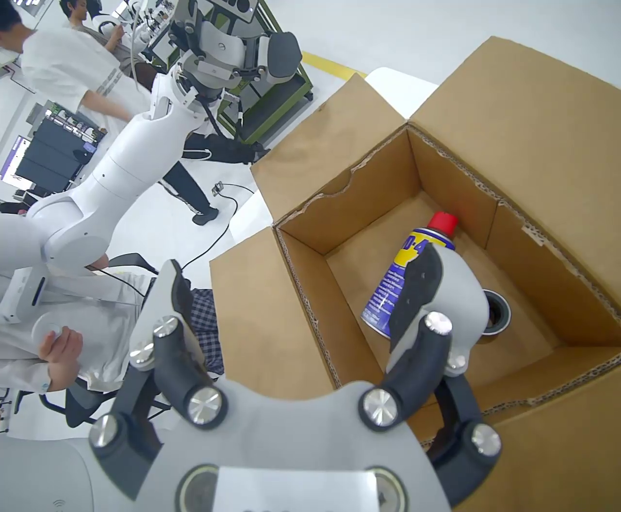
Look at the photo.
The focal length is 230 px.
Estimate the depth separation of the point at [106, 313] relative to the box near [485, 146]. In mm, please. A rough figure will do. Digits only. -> 504
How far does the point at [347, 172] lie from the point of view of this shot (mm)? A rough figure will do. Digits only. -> 322
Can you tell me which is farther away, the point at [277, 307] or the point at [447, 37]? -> point at [447, 37]
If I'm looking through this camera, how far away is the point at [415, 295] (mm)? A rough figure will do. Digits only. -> 92
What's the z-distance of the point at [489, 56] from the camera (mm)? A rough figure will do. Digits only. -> 224
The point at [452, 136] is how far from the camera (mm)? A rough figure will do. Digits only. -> 240
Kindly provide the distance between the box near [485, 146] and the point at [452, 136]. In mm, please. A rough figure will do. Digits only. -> 37
